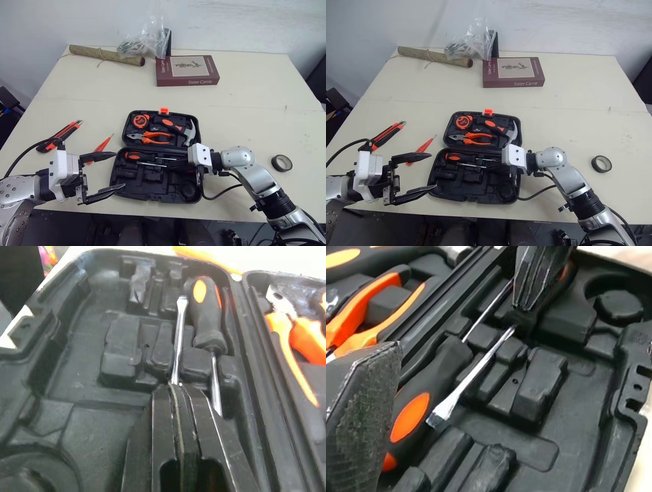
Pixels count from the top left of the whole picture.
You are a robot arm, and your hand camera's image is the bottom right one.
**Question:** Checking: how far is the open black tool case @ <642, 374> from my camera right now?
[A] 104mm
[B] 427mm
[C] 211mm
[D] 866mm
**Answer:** [C]

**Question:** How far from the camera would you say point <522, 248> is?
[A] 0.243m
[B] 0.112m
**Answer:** [A]

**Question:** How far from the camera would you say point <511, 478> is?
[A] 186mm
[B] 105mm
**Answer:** [A]

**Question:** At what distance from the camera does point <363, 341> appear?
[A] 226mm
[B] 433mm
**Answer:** [A]

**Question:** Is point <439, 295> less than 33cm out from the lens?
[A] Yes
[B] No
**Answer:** [A]

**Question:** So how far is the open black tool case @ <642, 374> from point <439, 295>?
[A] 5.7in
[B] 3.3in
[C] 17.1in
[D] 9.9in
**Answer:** [A]

